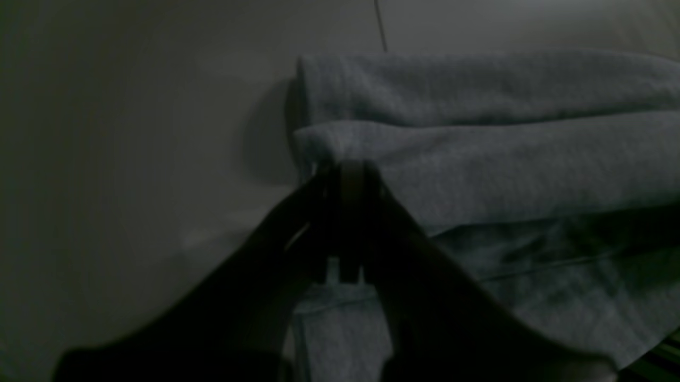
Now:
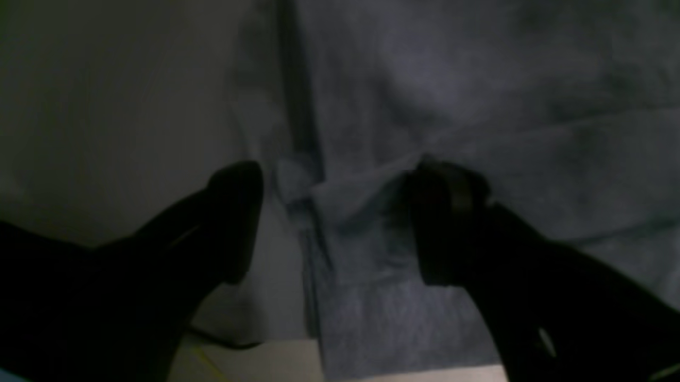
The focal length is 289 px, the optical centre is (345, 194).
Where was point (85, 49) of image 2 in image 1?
[56, 236]
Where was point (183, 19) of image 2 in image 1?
[153, 204]
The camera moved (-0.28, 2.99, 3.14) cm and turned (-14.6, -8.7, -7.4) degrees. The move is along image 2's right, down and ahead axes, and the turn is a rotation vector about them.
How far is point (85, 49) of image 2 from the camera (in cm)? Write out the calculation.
In image 1: (56, 236)
Lens distortion: small
Corrected for the turn = (56, 236) rotated by (14.6, 8.7, 7.4) degrees = (132, 131)
Disparity in y = 131 - 49 = 82 px
Pixels from centre = 131 - 194 = -63 px
Depth = (focal length * move down - pixels from centre * move ahead) / disparity = (289 * 2.99 - (-63) * 3.14) / 82 = (864.11 - (-197.82)) / 82 = 1061.93 / 82 = 13.0 cm
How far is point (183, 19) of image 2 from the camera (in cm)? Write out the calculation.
In image 1: (153, 204)
Lens distortion: small
Corrected for the turn = (153, 204) rotated by (14.6, 8.7, 7.4) degrees = (211, 110)
Disparity in y = 110 - 19 = 91 px
Pixels from centre = 110 - 194 = -84 px
Depth = (focal length * move down - pixels from centre * move ahead) / disparity = (289 * 2.99 - (-84) * 3.14) / 91 = (864.11 - (-263.76)) / 91 = 1127.87 / 91 = 12.4 cm
